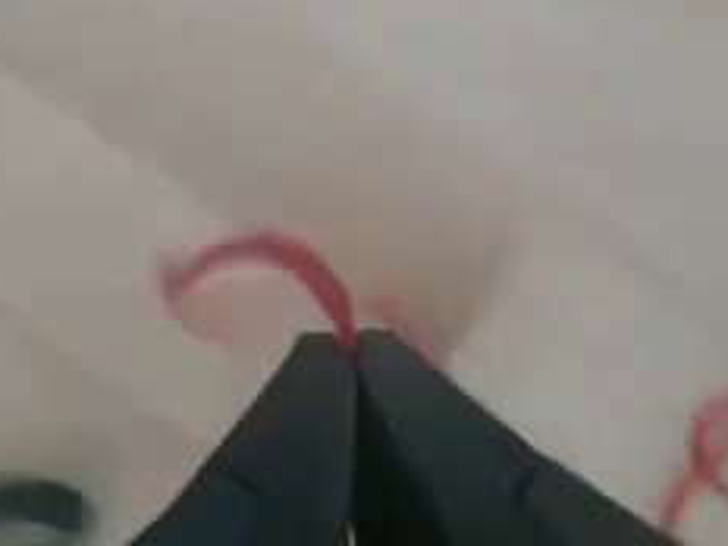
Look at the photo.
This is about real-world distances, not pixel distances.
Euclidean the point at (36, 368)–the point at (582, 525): 19 cm
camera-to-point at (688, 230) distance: 25 cm
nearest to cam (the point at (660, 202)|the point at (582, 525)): the point at (582, 525)
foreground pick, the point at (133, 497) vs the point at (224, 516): the point at (224, 516)
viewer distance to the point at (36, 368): 23 cm
